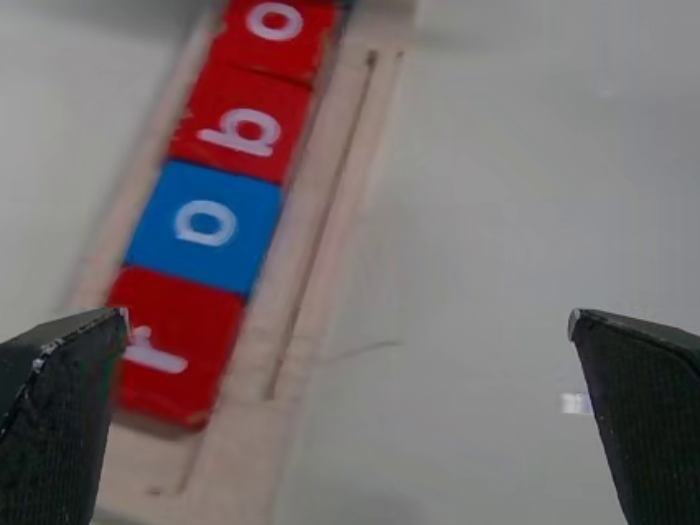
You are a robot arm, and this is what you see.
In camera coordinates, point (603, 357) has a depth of 3.8 inches.
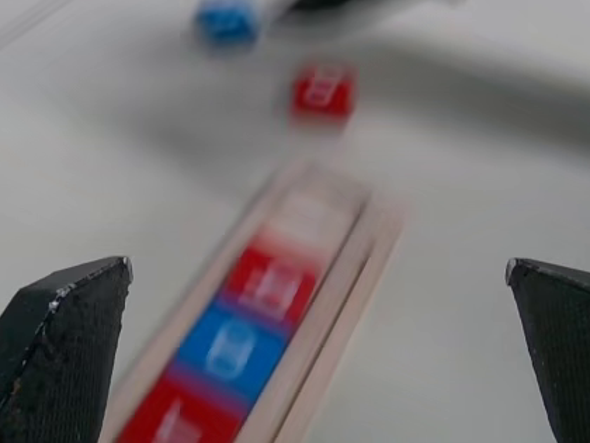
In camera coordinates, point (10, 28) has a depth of 11.0 inches.
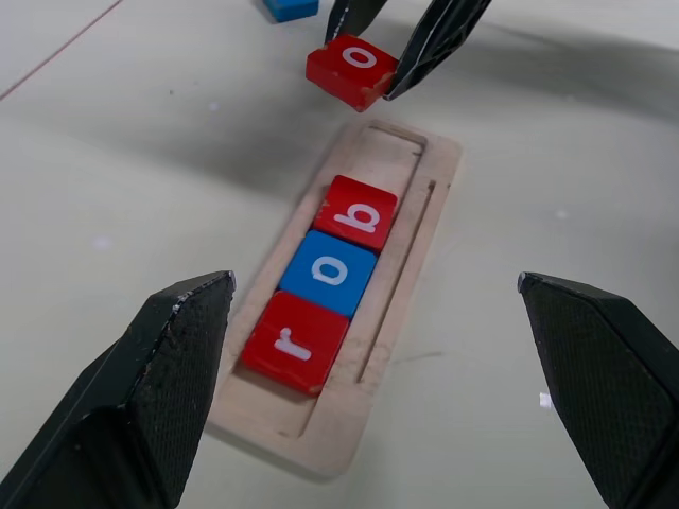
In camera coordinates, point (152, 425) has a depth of 2.5 inches.
